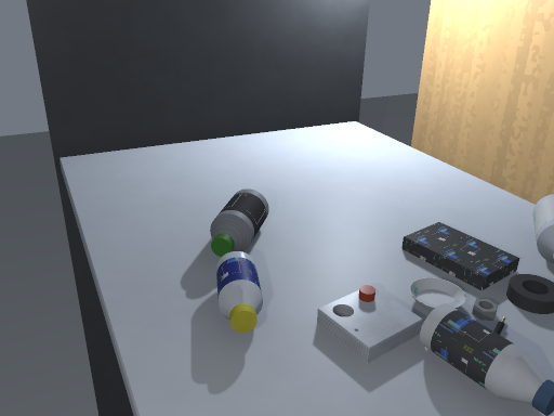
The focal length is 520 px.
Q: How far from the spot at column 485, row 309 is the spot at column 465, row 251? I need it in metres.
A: 0.12 m
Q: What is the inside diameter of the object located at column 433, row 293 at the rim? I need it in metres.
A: 0.07 m
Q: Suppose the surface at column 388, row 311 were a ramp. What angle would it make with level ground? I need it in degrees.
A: 0 deg
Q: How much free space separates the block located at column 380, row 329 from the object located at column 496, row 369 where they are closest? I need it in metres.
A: 0.02 m
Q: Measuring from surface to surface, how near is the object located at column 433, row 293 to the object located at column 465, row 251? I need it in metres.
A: 0.04 m
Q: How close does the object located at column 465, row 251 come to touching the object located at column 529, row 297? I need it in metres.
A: 0.02 m
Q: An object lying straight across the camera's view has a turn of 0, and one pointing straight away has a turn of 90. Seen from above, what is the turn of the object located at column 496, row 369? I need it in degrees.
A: 54 deg
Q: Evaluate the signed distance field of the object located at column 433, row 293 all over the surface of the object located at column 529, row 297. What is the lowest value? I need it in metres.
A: 0.06 m
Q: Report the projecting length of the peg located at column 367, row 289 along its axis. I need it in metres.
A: 0.01 m
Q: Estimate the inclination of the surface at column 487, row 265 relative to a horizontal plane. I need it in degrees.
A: 0 deg
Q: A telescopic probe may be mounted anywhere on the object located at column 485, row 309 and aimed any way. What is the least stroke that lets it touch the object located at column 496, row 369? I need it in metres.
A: 0.06 m
